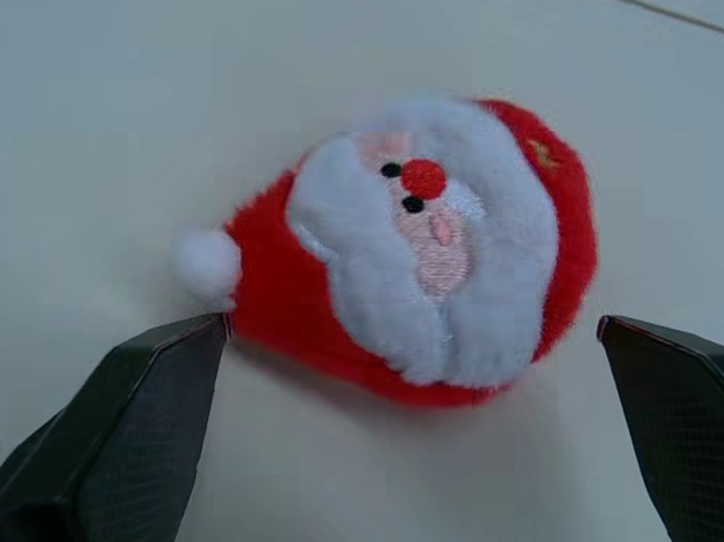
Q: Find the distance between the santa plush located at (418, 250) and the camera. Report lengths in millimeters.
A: The depth is 104 mm.
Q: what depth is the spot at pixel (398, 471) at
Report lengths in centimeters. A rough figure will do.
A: Close to 11 cm.
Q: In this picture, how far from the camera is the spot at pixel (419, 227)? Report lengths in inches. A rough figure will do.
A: Approximately 4 in.
